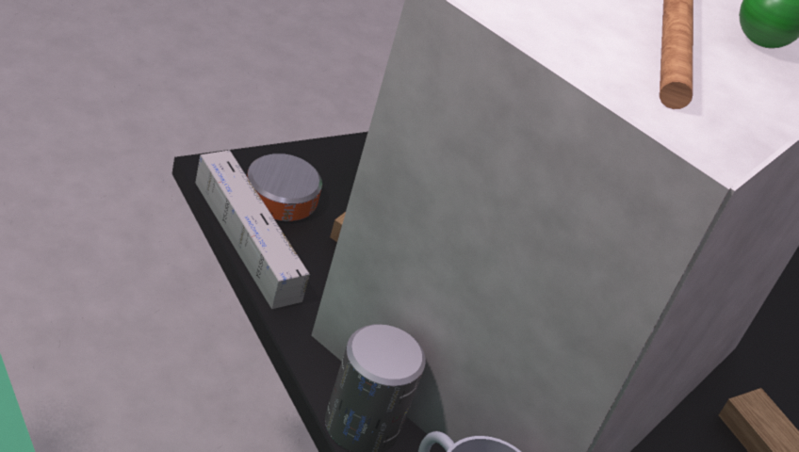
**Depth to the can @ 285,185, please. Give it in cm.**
about 138 centimetres

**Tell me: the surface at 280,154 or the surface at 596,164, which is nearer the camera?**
the surface at 596,164

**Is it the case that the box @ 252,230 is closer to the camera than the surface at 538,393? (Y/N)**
N

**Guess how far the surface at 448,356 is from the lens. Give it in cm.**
about 115 centimetres

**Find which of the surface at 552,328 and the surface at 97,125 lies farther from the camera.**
the surface at 97,125

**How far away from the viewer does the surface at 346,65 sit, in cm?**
about 295 centimetres

